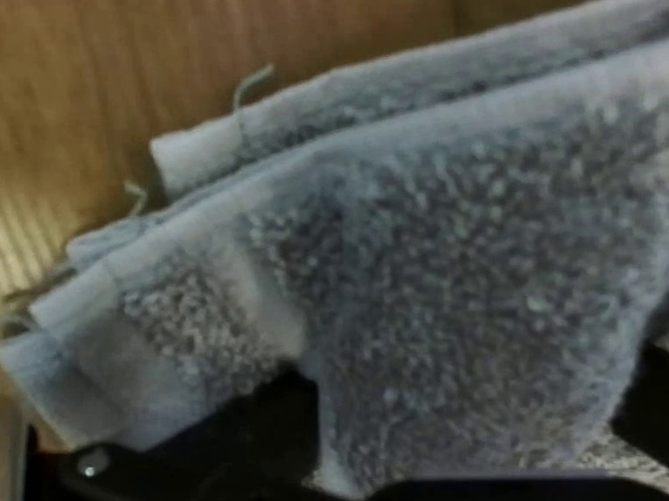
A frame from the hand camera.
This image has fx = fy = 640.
depth at the spot at pixel (482, 112) - 11cm
depth to the spot at pixel (316, 2) - 11cm
depth of the spot at pixel (136, 3) - 11cm
